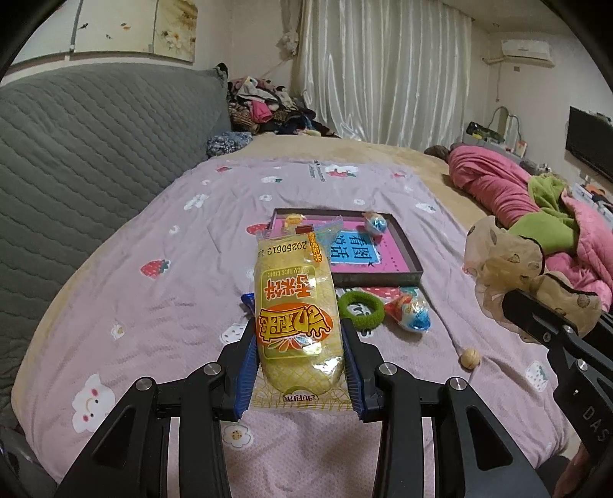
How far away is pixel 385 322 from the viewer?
1.149 feet

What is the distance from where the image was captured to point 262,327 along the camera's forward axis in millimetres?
103

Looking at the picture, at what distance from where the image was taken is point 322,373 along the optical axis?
9.2 cm

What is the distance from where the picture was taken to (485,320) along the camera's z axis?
338 mm

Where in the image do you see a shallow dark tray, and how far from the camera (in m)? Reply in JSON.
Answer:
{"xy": [405, 245], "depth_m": 0.502}

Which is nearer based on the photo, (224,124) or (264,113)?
(224,124)

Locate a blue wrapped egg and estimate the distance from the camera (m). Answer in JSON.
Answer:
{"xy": [376, 224], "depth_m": 0.513}

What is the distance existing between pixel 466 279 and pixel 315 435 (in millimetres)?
436

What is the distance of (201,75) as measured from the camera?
108.9 cm

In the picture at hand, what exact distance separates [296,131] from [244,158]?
0.957 meters

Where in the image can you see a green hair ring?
(360, 308)

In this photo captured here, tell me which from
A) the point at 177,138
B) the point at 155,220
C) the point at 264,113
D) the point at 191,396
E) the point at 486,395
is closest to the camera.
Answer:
the point at 191,396

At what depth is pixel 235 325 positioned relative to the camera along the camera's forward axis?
335 mm

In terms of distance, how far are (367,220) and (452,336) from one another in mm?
318

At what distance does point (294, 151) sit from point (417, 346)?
45.61 inches

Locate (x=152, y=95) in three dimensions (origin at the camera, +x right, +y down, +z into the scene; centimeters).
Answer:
(-61.7, -68.7, 63.9)

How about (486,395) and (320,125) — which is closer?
(486,395)

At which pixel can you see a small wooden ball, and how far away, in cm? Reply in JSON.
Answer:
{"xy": [470, 358], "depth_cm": 27.3}

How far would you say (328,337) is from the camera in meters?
0.099

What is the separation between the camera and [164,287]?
0.381 metres

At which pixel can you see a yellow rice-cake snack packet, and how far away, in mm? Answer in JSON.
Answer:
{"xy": [295, 306], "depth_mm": 104}

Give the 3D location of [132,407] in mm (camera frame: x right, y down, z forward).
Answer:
(-54, 46, 50)
